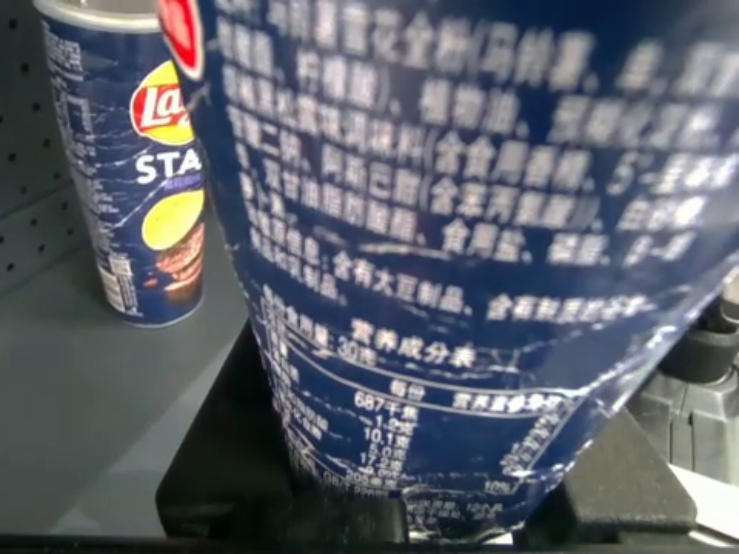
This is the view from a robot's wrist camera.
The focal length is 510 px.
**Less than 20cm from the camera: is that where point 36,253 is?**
No.

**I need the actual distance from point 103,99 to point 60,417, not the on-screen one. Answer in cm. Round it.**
approx 18cm

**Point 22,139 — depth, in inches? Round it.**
Maybe 12in.

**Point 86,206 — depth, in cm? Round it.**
Close to 28cm.

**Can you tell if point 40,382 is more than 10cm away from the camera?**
Yes.

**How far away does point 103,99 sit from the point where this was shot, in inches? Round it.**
Maybe 9in.

